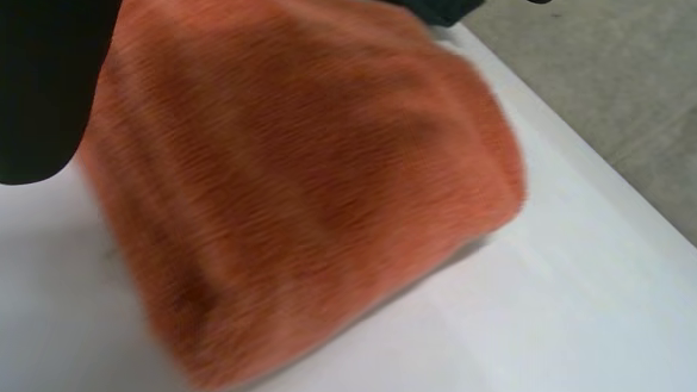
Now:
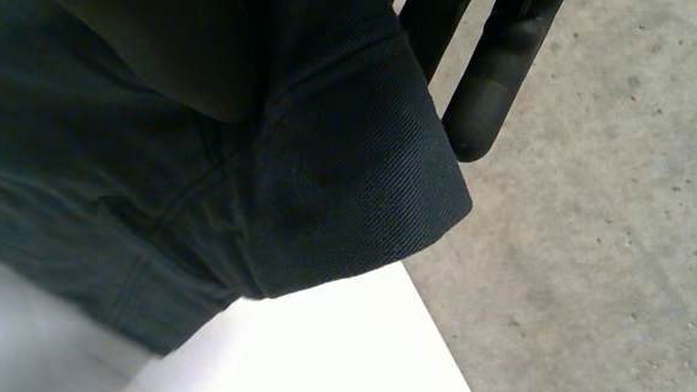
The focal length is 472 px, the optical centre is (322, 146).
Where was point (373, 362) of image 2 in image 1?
out of view
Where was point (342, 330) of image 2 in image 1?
out of view
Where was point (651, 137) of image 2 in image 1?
out of view
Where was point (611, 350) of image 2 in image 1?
out of view
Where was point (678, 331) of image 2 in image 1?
out of view
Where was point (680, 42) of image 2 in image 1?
out of view
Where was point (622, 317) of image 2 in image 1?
out of view
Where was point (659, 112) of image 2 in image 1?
out of view
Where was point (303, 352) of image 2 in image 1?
out of view
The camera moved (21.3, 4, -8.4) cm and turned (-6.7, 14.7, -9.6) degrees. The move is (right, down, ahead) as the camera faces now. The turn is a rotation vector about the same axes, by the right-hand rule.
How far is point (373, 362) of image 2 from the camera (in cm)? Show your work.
In image 1: out of view, so can't triangulate
Depth by eye: about 53.1 cm
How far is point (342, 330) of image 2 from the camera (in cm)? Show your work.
In image 1: out of view, so can't triangulate
Depth by eye: about 51.9 cm
